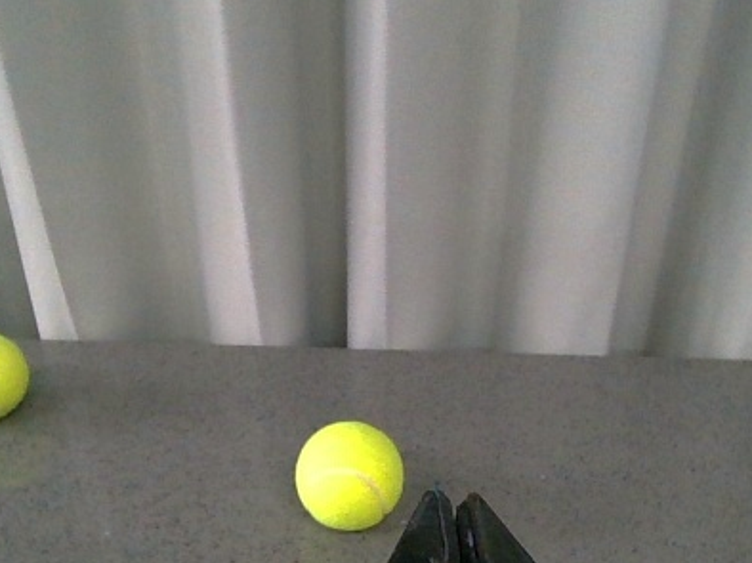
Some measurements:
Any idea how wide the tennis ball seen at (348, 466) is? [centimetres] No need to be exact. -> 7 cm
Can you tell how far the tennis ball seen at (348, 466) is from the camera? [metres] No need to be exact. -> 0.45 m
